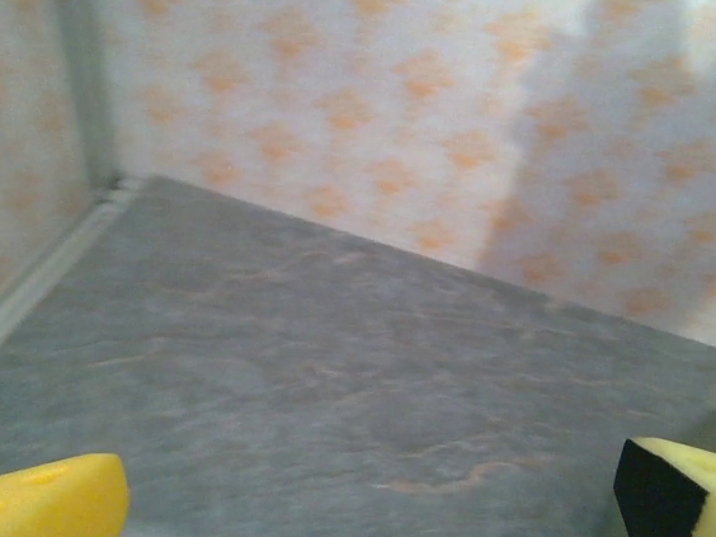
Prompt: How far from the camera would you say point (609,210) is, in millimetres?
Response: 562mm

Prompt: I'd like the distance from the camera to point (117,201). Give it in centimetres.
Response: 63cm

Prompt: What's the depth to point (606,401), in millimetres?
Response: 550mm

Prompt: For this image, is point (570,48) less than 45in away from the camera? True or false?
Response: true

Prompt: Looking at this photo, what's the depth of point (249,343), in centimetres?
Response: 50cm

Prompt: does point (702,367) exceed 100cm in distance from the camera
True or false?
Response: false

